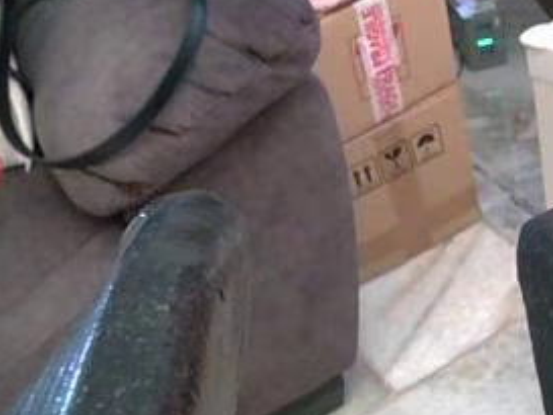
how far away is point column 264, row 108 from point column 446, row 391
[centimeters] Just about 47.9 cm.
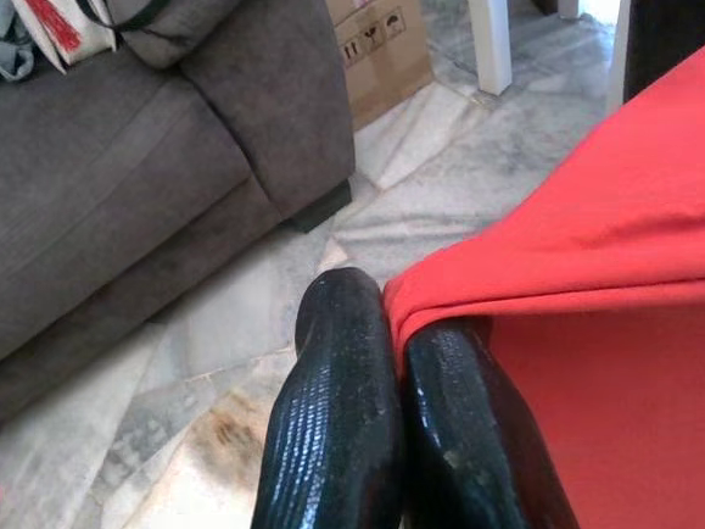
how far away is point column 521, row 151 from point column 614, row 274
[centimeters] Just about 92.2 cm.
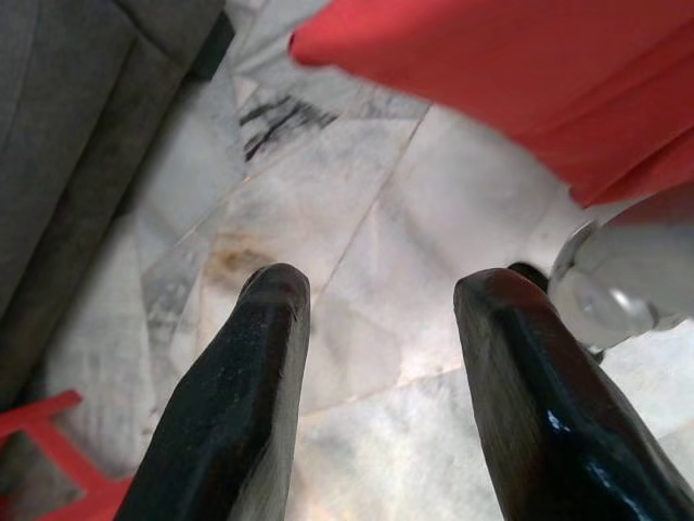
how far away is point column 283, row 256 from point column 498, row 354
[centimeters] Just about 77.5 cm.
